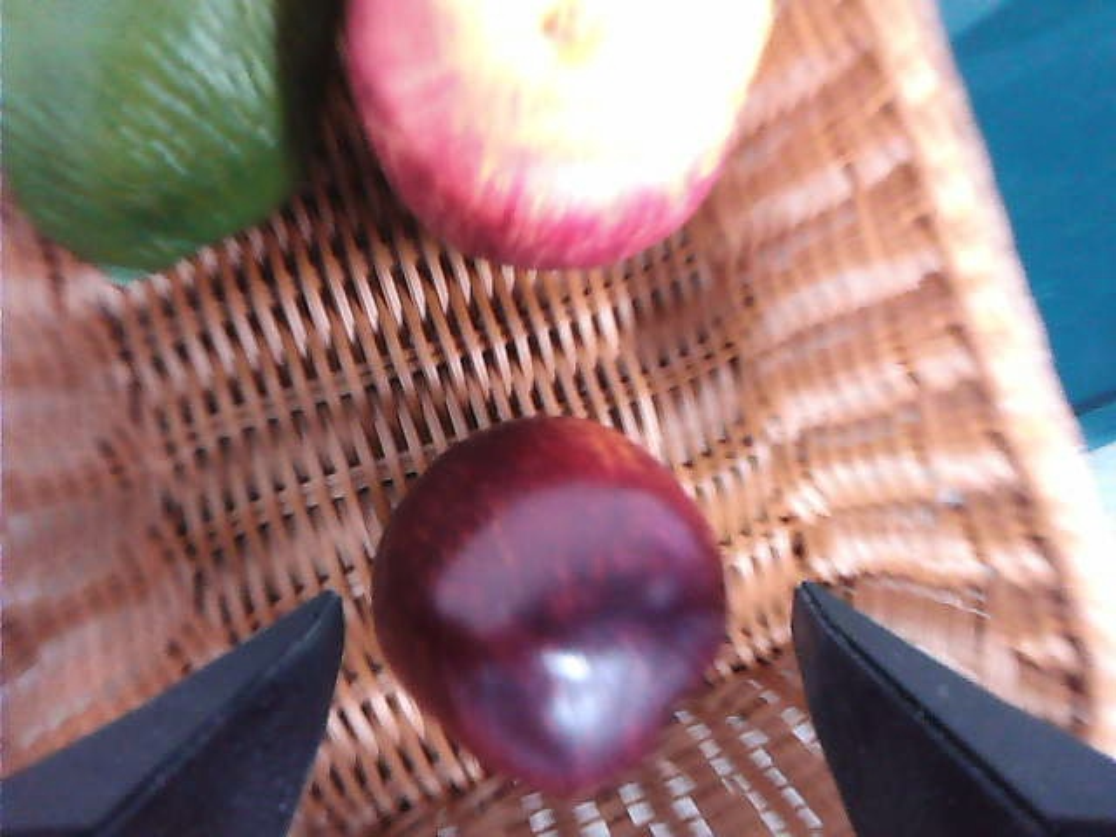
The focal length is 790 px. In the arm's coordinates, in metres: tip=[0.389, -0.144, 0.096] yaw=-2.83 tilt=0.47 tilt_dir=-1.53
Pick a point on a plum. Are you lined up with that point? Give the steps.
Plum: pixel (550, 598)
Spot straight below the gripper: (577, 609)
Offset right in the image ≈ -0.004 m
Offset up in the image ≈ 0.002 m
Image right, in the arm's axes = (cos(yaw), sin(yaw)) = (cos(-2.83), sin(-2.83)) = (-0.952, -0.307)
Image up, in the arm's axes = (-sin(yaw), cos(yaw)) = (0.307, -0.952)
Move = offset right × image right + offset up × image up = -0.004 × (-0.952, -0.307) + 0.002 × (0.307, -0.952) = (0.004, -0.001) m
Goal = tip + move = (0.389, -0.144) + (0.004, -0.001) = (0.393, -0.145) m
Length of the move = √(0.004² + (-0.001)²) = 0.004 m
Lined up (within 0.02 m)? 0.004 < 0.02, so yes
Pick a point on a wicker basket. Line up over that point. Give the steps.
Wicker basket: pixel (837, 333)
Spot straight below the gripper: (577, 609)
Offset right in the image ≈ 0.059 m
Offset up in the image ≈ 0.052 m
Image right, in the arm's axes = (cos(yaw), sin(yaw)) = (cos(-2.83), sin(-2.83)) = (-0.952, -0.307)
Image up, in the arm's axes = (-sin(yaw), cos(yaw)) = (0.307, -0.952)
Move = offset right × image right + offset up × image up = 0.059 × (-0.952, -0.307) + 0.052 × (0.307, -0.952) = (-0.040, -0.068) m
Goal = tip + move = (0.389, -0.144) + (-0.040, -0.068) = (0.349, -0.212) m
Length of the move = √((-0.040)² + (-0.068)²) = 0.079 m
Lined up before the move (within 0.02 m)? 0.079 ≥ 0.02, so no
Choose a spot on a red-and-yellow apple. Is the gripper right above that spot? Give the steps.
Red-and-yellow apple: pixel (550, 114)
Spot straight below the gripper: (577, 609)
Offset right in the image ≈ -0.005 m
Offset up in the image ≈ 0.075 m
Image right, in the arm's axes = (cos(yaw), sin(yaw)) = (cos(-2.83), sin(-2.83)) = (-0.952, -0.307)
Image up, in the arm's axes = (-sin(yaw), cos(yaw)) = (0.307, -0.952)
Move = offset right × image right + offset up × image up = -0.005 × (-0.952, -0.307) + 0.075 × (0.307, -0.952) = (0.028, -0.070) m
Goal = tip + move = (0.389, -0.144) + (0.028, -0.070) = (0.417, -0.214) m
Length of the move = √(0.028² + (-0.070)²) = 0.075 m
Lined up (within 0.02 m)? 0.075 ≥ 0.02, so no
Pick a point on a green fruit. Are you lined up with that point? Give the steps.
Green fruit: pixel (142, 122)
Spot straight below the gripper: (577, 609)
Offset right in the image ≈ -0.068 m
Offset up in the image ≈ 0.078 m
Image right, in the arm's axes = (cos(yaw), sin(yaw)) = (cos(-2.83), sin(-2.83)) = (-0.952, -0.307)
Image up, in the arm's axes = (-sin(yaw), cos(yaw)) = (0.307, -0.952)
Move = offset right × image right + offset up × image up = -0.068 × (-0.952, -0.307) + 0.078 × (0.307, -0.952) = (0.089, -0.053) m
Goal = tip + move = (0.389, -0.144) + (0.089, -0.053) = (0.478, -0.197) m
Length of the move = √(0.089² + (-0.053)²) = 0.104 m
Lined up (within 0.02 m)? 0.104 ≥ 0.02, so no
